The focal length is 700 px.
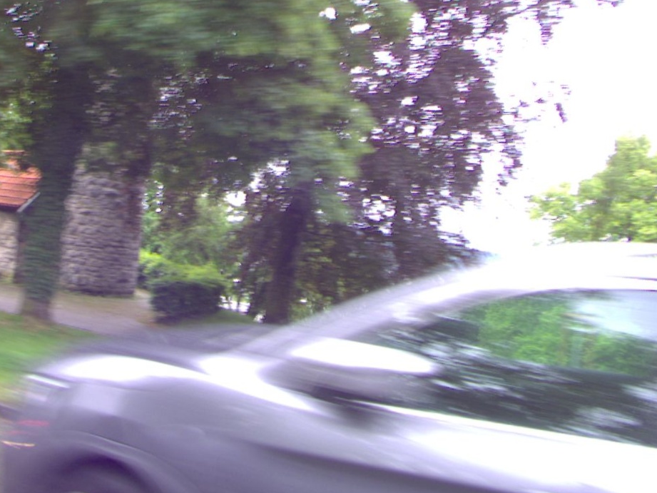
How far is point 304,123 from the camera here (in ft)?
32.0

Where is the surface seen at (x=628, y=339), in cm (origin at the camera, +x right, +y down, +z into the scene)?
(76, 23, 200)

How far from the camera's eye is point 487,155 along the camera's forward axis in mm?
17887

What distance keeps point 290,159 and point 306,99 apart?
3.70 ft

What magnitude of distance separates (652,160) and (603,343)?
162 feet

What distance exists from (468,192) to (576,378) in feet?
52.6

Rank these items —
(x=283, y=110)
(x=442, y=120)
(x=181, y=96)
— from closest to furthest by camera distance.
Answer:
(x=283, y=110) < (x=181, y=96) < (x=442, y=120)

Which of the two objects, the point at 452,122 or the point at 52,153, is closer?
the point at 52,153

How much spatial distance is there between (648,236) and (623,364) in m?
45.7

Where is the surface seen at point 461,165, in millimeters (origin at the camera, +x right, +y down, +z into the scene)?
(2954, -1792, 17034)

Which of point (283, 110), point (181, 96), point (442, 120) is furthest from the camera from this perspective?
point (442, 120)

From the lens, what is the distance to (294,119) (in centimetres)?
967

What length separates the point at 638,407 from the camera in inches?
114

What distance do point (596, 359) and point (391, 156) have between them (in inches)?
594

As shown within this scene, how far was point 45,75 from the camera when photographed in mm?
13220

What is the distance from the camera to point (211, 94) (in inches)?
467

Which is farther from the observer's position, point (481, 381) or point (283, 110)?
point (283, 110)

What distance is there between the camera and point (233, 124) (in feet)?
29.8

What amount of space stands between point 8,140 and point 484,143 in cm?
1342

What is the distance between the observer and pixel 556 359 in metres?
1.97

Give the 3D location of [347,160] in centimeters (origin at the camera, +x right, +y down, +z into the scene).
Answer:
(23, -116, 1012)

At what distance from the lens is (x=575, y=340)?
81.6 inches

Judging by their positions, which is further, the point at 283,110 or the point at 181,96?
the point at 181,96
